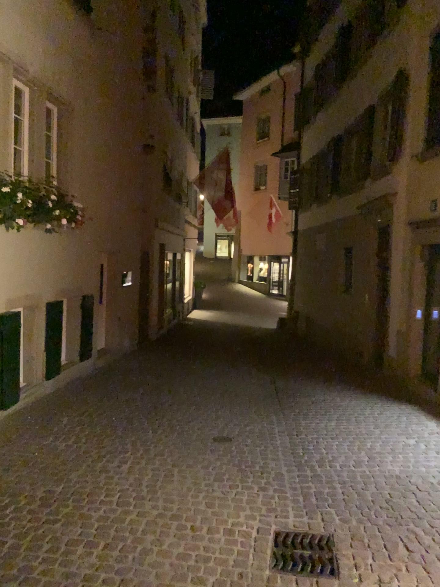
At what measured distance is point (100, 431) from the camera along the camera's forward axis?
490 cm

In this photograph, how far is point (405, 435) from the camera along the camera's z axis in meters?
4.97

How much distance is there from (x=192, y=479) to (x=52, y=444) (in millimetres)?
1453

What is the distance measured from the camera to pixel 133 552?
2.86 metres

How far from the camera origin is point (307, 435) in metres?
4.96

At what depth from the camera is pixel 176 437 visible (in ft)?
15.7

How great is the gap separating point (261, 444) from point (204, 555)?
1.87 meters

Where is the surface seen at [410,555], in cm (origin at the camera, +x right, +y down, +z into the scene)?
(117, 163, 297)

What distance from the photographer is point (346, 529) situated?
3234mm

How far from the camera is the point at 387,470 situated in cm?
414

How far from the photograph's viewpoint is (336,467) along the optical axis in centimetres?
419

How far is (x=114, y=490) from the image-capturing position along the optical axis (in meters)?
3.61

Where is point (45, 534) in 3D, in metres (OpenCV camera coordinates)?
(-1.06, 1.51, 2.97)

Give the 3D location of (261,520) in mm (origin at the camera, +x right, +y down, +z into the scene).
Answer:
(287, 1589, 3316)
